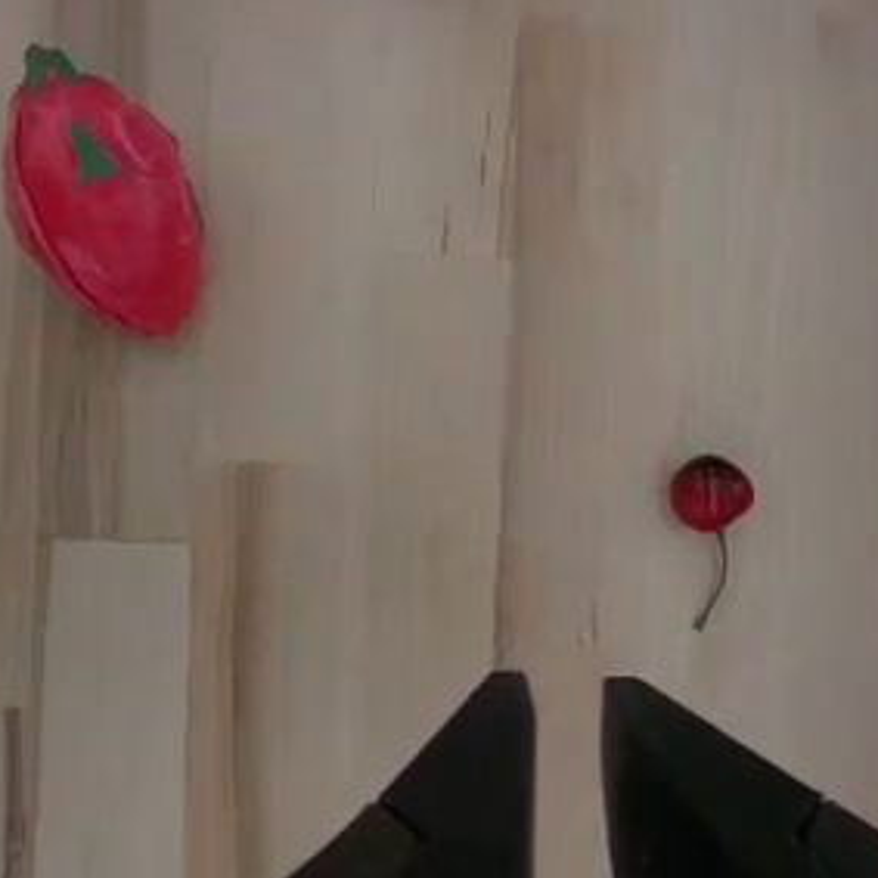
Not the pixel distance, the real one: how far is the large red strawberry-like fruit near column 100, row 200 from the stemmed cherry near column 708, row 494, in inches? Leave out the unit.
7.3
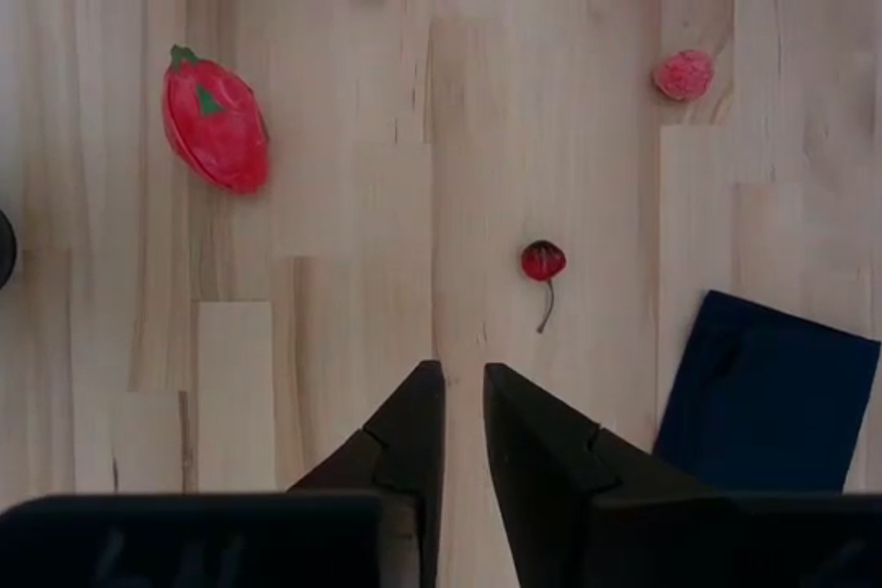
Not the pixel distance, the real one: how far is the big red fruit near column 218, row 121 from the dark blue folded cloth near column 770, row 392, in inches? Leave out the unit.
13.6
